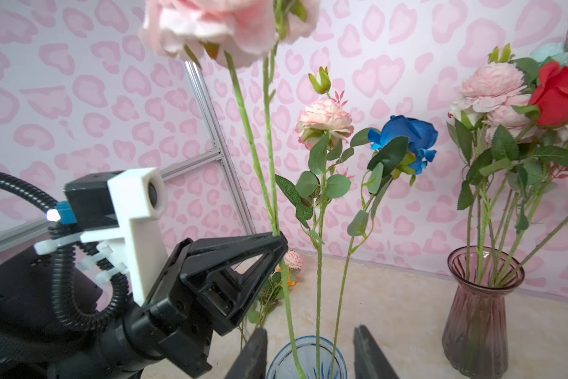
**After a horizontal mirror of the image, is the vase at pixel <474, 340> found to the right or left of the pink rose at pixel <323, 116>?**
Left

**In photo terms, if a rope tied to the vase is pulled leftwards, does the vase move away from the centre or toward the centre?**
Toward the centre

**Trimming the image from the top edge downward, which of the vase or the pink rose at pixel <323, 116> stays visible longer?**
The vase

